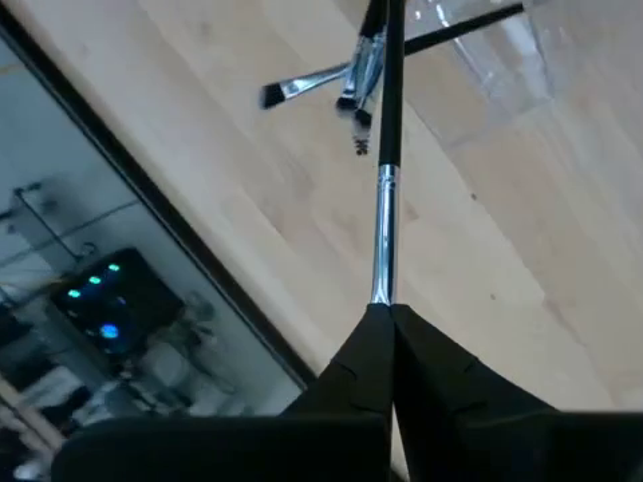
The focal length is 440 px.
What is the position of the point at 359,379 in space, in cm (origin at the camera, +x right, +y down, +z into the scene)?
(0.6, 2.1, 6.7)

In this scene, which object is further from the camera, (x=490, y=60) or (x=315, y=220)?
(x=315, y=220)

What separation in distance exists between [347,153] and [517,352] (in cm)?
21.7

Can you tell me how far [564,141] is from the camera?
0.817 feet

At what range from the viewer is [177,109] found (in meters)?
0.41

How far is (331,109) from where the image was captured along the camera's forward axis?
0.32m

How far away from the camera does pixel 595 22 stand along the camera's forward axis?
212 mm

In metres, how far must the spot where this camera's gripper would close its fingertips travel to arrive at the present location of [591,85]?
0.20

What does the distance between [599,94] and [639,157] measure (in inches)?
1.69

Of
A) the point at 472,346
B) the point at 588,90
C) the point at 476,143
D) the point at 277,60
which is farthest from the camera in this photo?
the point at 472,346

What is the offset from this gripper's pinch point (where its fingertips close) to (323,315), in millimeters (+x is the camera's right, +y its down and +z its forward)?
(-13, 59, 354)

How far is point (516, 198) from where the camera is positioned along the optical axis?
0.929 ft

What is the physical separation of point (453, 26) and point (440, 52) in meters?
0.03

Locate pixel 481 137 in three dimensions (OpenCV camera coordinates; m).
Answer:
(0.103, -0.067, 0.274)

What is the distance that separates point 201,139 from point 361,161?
16.8 cm

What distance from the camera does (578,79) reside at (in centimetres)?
22.9

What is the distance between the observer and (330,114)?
32.5 cm

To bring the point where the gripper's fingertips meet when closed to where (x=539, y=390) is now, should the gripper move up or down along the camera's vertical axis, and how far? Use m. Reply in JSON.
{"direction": "down", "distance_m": 0.109}

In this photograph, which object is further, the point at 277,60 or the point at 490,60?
the point at 277,60

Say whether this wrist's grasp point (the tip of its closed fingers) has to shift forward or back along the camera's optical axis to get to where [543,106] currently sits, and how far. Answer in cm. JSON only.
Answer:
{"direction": "forward", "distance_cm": 13.7}

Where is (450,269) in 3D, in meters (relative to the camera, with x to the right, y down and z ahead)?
(0.104, 0.023, 0.344)

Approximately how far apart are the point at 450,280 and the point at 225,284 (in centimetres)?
26.8

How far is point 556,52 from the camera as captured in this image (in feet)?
0.75

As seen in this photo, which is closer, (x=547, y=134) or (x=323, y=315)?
(x=547, y=134)

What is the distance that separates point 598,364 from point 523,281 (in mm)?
90

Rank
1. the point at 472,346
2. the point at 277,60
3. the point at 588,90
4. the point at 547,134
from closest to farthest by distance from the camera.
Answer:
1. the point at 588,90
2. the point at 547,134
3. the point at 277,60
4. the point at 472,346

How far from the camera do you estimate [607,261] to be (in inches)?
10.75
